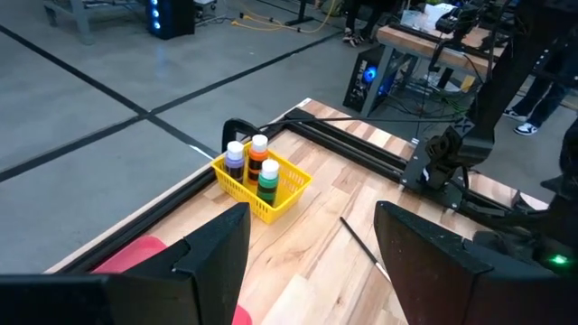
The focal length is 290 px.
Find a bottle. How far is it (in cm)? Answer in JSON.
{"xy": [269, 171], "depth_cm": 47.2}
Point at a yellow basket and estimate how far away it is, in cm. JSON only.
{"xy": [293, 177], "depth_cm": 56.0}
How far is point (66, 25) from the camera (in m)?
3.145
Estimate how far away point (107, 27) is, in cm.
327.3
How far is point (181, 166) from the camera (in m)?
1.797
